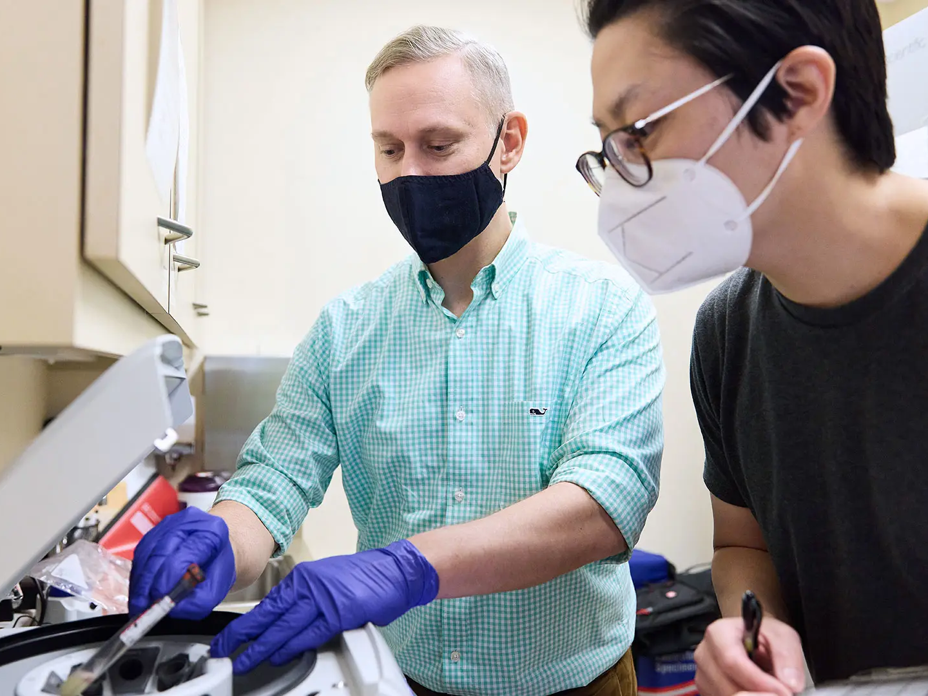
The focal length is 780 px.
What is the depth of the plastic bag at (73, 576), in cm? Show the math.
Opposite edges: (36, 564), (128, 610)
Physical size: about 14.7 cm
Size in pixels = sqrt((128 - 36)^2 + (610 - 564)^2) = 103 px
Distance = focal length * physical size / size in pixels = 780 * 14.7 / 103 = 111.3 cm
